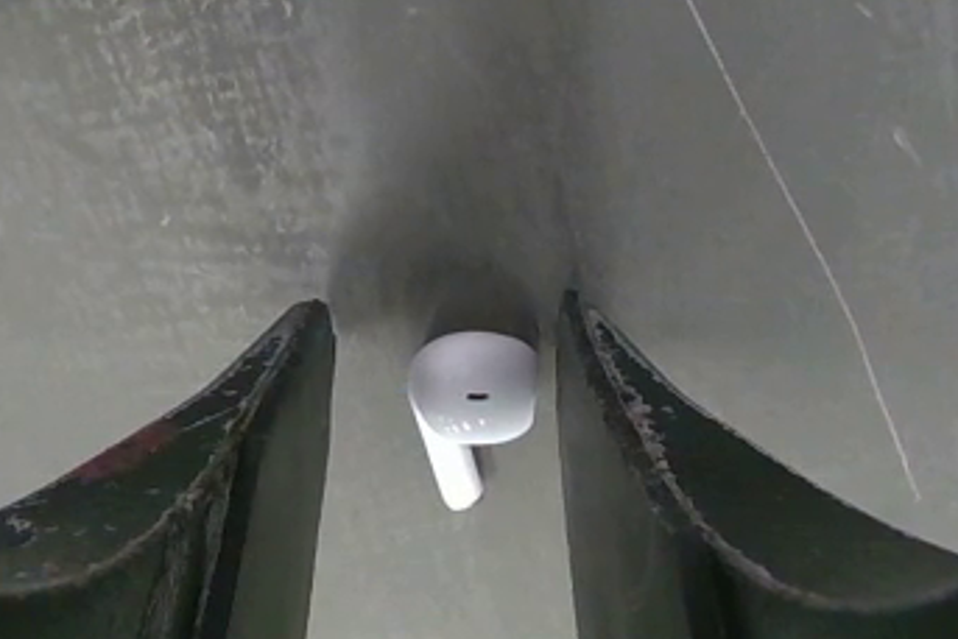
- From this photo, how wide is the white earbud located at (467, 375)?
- 0.6 inches
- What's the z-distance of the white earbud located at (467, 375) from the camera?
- 5.7 inches
